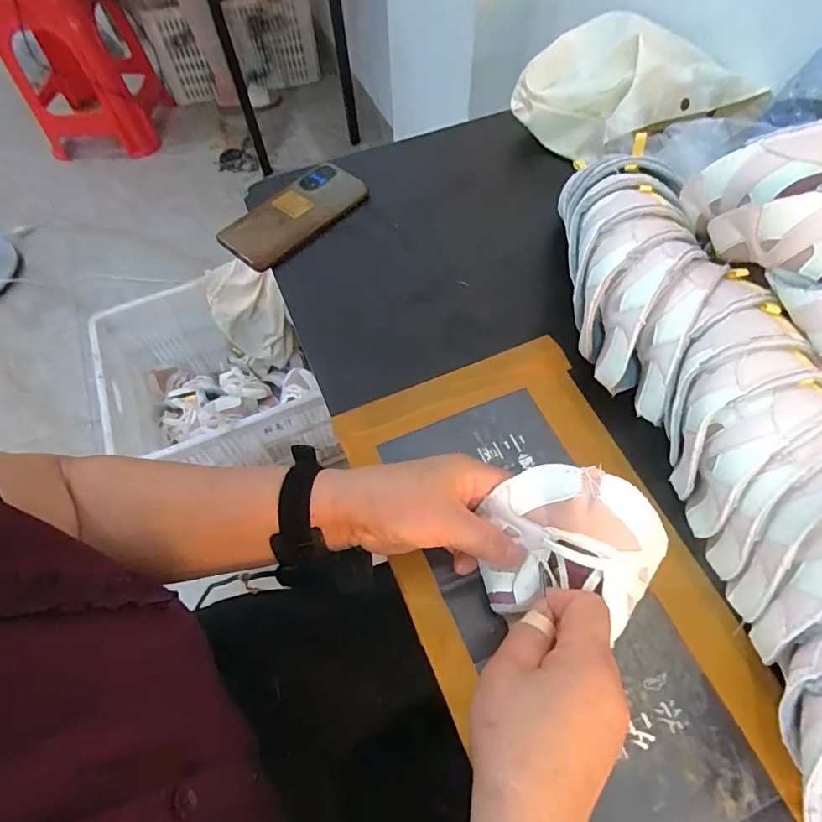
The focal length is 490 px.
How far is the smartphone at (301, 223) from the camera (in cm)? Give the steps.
Opposite edges: (236, 257), (351, 173)
True size across the view ≈ 15.7 cm
Size in pixels = √((351 − 236)² + (257 − 173)²) = 142 px
Distance from the camera = focal length × true size / size in pixels = 490 × 15.7 / 142 = 54.2 cm
